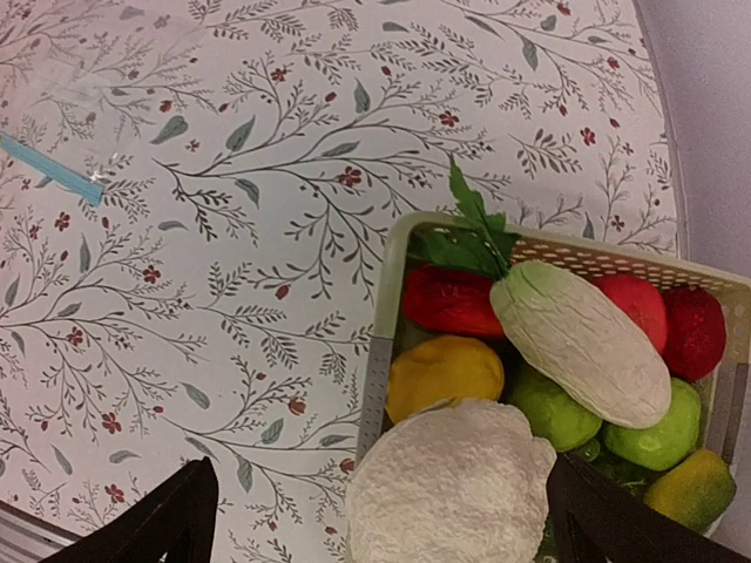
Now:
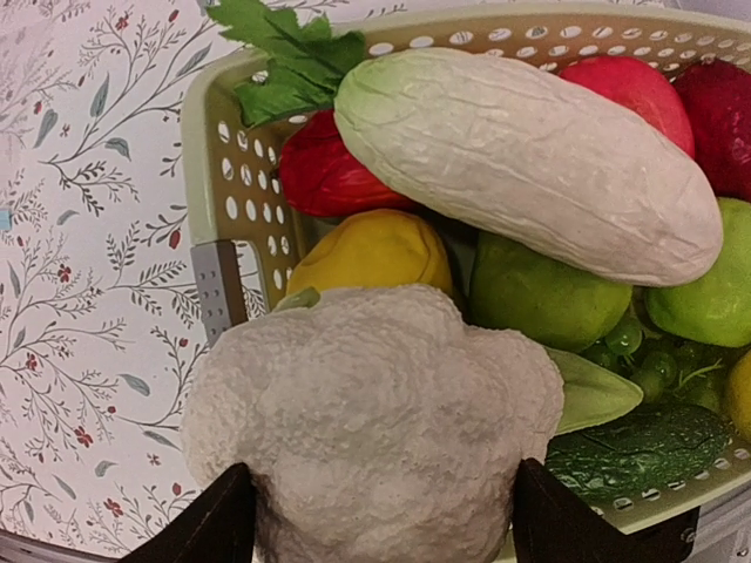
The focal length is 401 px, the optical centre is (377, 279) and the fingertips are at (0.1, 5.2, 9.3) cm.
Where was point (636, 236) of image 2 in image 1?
[629, 399]
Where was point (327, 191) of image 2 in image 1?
[444, 316]
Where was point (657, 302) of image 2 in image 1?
[613, 432]
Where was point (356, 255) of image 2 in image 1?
[465, 370]
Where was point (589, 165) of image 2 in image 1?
[620, 360]
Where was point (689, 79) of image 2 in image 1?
[675, 296]
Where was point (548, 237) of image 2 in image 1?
[586, 390]
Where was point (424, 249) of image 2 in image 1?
[500, 375]
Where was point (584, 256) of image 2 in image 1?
[599, 404]
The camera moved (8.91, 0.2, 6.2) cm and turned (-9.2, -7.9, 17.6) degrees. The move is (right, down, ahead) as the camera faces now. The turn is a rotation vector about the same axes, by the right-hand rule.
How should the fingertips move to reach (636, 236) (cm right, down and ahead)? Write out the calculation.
In image 1: (629, 399)
Lens distortion: too large to triangulate
Estimated depth ≈ 9.3 cm
Right of the camera ≈ 7.0 cm
Down from the camera ≈ -1.2 cm
From the fingertips = (right, down, depth) - fingertips = (7.0, -1.2, 9.3) - (0.1, 5.2, 9.3) = (6.9, -6.4, 0.0) cm
Between the fingers? no
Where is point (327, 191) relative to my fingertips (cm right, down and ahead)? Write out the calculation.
In image 1: (444, 316)
Lens distortion: small
Corrected for the turn = (444, 316) rotated by (9.2, 7.9, -17.6) degrees = (500, 221)
Shift in x = 500 - 327 = 173 px
Pixels from centre = 500 - 377 = 123 px
Depth = (focal length × move right - pixels from centre × move ahead) / shift = (401 × 8.91 - 123 × 6.2) / 173 = (3572.91 - 762.6) / 173 = 2810.31 / 173 = 16.2 cm
Right of the camera = (x - centre x) × depth / focal length = (327 - 377) × 16.2 / 401 = -2.0 cm
Down from the camera = (y - centre y) × depth / focal length = (191 - 279) × 16.2 / 401 = -3.6 cm
From the fingertips = (right, down, depth) - fingertips = (-2.0, -3.6, 16.2) - (0.1, 5.2, 9.3) = (-2.1, -8.8, 6.9) cm
Between the fingers? no
